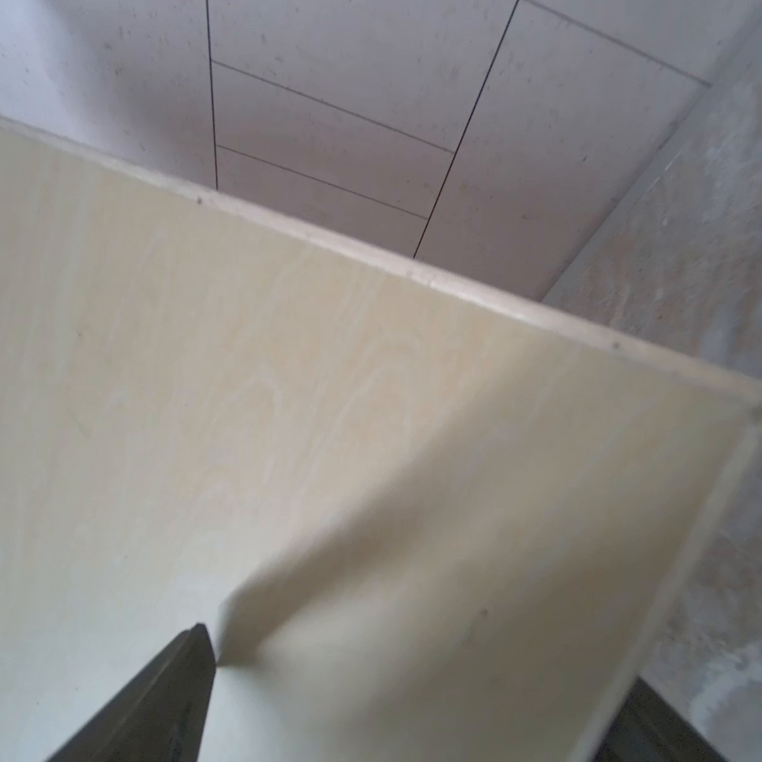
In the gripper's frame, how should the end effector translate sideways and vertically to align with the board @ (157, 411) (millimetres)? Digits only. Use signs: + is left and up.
+47, +47
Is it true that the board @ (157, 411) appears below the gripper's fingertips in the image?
no
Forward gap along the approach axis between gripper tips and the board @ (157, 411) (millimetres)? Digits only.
14
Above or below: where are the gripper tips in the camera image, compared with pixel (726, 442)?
below
